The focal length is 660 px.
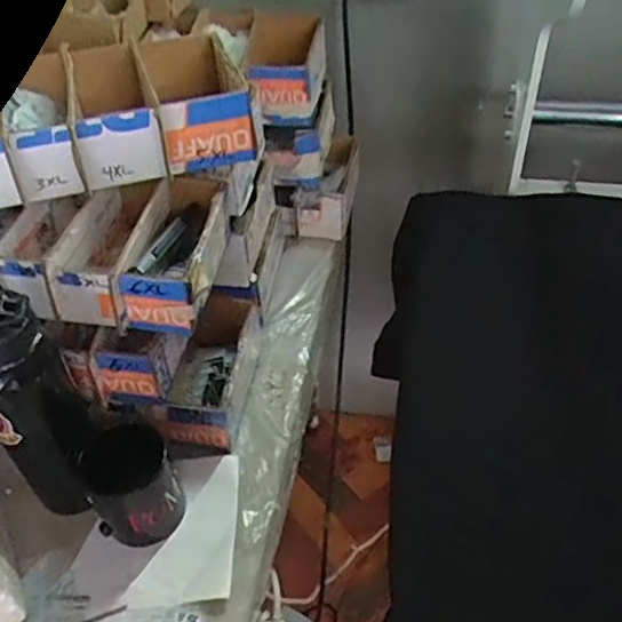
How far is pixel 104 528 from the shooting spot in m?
0.637

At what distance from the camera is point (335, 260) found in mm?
961

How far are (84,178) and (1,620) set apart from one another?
402mm

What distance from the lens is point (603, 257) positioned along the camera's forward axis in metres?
0.803

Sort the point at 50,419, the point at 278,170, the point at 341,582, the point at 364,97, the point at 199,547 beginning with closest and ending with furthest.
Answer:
the point at 50,419
the point at 199,547
the point at 278,170
the point at 364,97
the point at 341,582

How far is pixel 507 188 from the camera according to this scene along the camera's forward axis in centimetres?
95.5

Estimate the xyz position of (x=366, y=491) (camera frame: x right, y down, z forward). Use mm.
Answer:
(118, 383, 1407)

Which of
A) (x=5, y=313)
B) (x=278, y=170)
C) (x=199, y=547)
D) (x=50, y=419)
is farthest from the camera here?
(x=278, y=170)

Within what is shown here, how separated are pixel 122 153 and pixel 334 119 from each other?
1.510 ft

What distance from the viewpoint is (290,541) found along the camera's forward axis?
1389 millimetres

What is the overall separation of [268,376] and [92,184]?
0.961 feet

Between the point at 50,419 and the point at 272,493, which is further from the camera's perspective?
the point at 272,493

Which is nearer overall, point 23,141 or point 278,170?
point 23,141

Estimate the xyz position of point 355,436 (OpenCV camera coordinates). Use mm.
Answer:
(100, 284, 1499)

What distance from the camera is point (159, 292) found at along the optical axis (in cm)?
58.0

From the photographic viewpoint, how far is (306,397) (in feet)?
2.527

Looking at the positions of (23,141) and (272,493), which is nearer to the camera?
(23,141)

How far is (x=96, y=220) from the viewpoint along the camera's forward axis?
645mm

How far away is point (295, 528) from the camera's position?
139.7cm

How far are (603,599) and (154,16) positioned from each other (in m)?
0.902

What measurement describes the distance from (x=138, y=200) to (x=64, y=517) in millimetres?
336

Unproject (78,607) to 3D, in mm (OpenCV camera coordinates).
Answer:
(-213, 272, 606)

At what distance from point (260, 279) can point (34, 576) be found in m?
0.397
